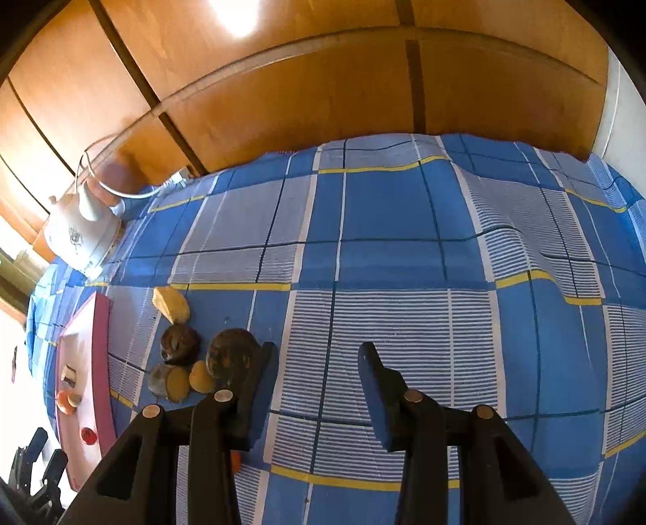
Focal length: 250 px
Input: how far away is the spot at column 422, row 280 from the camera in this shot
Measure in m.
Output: 0.190 metres
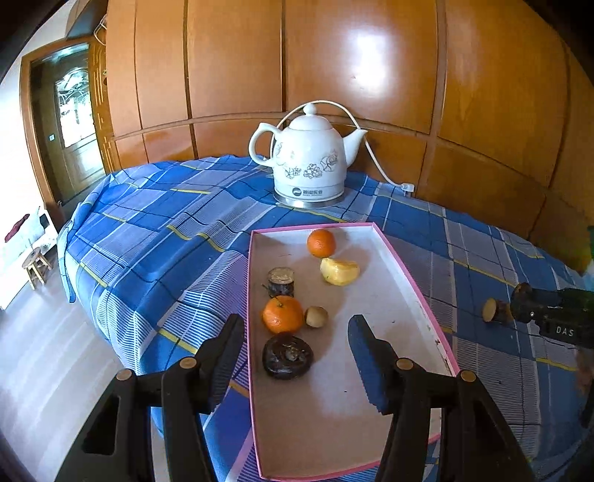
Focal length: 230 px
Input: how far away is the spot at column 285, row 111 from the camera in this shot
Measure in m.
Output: 0.525 metres
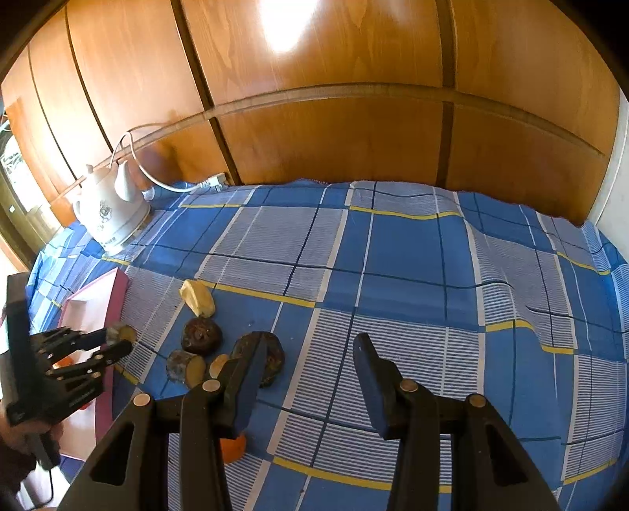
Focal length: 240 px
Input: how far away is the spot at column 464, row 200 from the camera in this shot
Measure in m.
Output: 0.309 metres
